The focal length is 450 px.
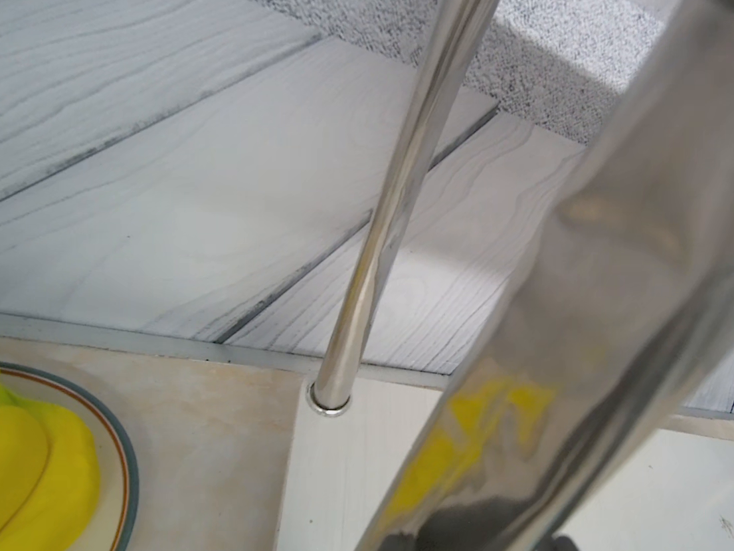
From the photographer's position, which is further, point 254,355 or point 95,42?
point 254,355

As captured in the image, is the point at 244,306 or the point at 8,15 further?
the point at 244,306

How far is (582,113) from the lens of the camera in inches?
12.05

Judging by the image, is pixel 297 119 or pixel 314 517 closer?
pixel 314 517

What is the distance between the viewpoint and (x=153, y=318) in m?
0.395

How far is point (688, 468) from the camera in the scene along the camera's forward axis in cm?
35.4

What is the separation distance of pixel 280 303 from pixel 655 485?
347 mm

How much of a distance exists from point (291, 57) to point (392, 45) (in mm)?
60

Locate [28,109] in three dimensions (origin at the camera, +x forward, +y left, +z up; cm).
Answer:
(30.4, 18.3, 8.6)

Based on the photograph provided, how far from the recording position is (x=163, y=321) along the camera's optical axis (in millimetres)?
397

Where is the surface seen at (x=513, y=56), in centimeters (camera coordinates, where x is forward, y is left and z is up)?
(28.2, -9.7, 13.3)

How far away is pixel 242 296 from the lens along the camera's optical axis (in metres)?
0.386

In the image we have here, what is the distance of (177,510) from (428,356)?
234mm

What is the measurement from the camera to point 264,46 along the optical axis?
0.927ft

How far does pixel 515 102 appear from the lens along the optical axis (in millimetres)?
303

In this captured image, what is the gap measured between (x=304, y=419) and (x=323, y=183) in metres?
0.151

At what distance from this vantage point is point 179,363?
0.376 meters
